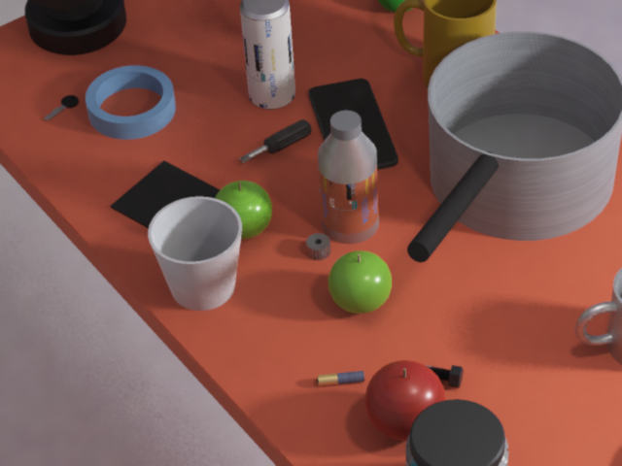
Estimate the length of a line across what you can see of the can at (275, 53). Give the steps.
Physical size ≈ 5.1 cm
Opposite edges: (245, 55), (292, 52)
Apparent size = sqrt((292 - 245)^2 + (55 - 52)^2) = 47 px
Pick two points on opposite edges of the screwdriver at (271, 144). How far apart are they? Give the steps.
Physical size ≈ 8.9 cm
Opposite edges: (240, 161), (309, 125)
Apparent size = sqrt((309 - 240)^2 + (161 - 125)^2) = 78 px
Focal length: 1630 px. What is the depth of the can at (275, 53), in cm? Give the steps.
Depth = focal length * physical size / apparent size = 1630 * 5.1 / 47 = 176.9 cm
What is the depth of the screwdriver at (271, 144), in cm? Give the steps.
Depth = focal length * physical size / apparent size = 1630 * 8.9 / 78 = 186.0 cm
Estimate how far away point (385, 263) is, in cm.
159.5
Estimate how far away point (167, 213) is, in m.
1.611
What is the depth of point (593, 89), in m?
1.722
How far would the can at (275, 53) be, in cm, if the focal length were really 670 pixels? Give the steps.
Depth = focal length * physical size / apparent size = 670 * 5.1 / 47 = 72.7 cm
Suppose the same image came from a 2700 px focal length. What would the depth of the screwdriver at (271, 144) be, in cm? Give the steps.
Depth = focal length * physical size / apparent size = 2700 * 8.9 / 78 = 308.1 cm
